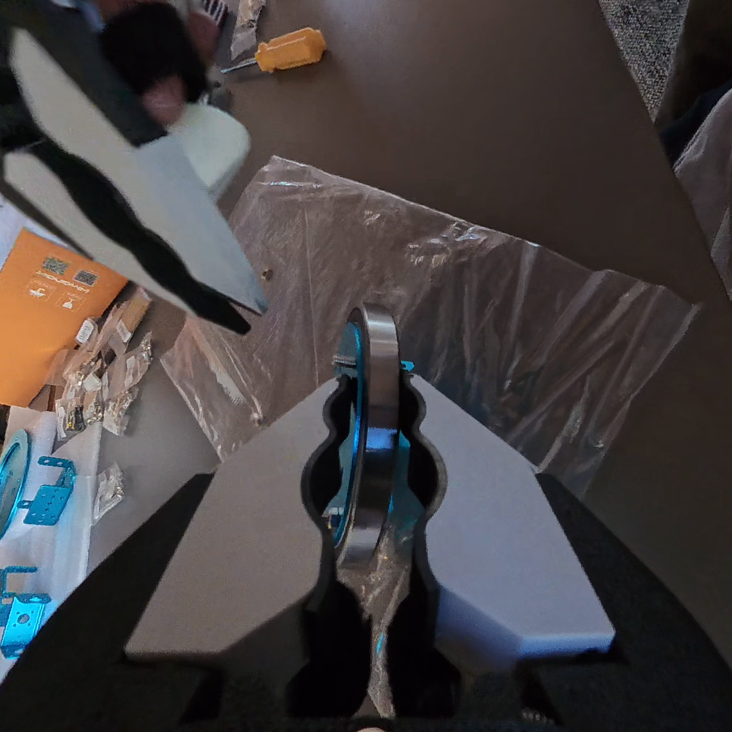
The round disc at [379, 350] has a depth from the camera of 0.140 m.
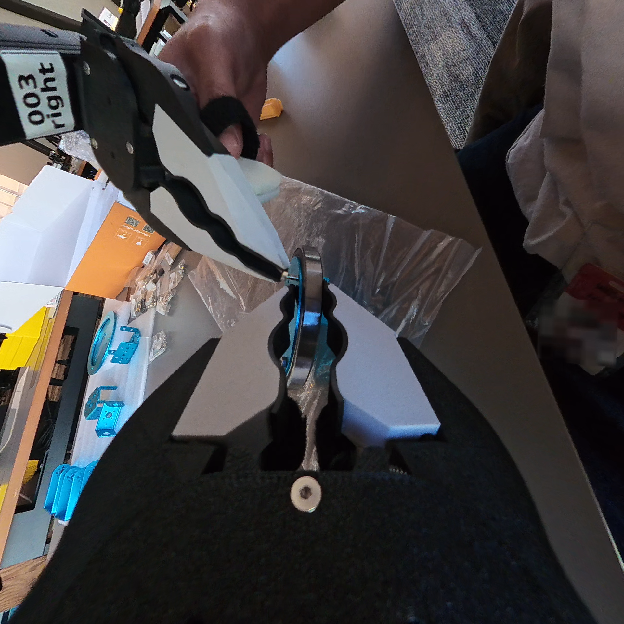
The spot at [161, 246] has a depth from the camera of 0.476 m.
